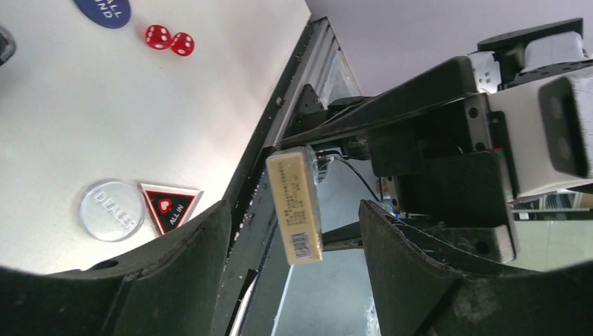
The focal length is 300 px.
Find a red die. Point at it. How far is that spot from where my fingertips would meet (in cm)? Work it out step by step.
Where the fingertips would meet: pixel (295, 205), depth ≈ 14.9 cm
Red die: pixel (157, 34), depth ≈ 28.7 cm
Ahead = object depth − fingertip depth = 28.7 − 14.9 = 13.8 cm
Right of the fingertips ≈ -13.4 cm
Down from the fingertips ≈ -14.7 cm
Straight-line distance = √(ahead² + right² + down²) = √(13.8² + (-13.4)² + (-14.7)²) = 24.2 cm
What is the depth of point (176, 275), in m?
0.081
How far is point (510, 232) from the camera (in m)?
0.159
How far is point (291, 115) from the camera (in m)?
0.487
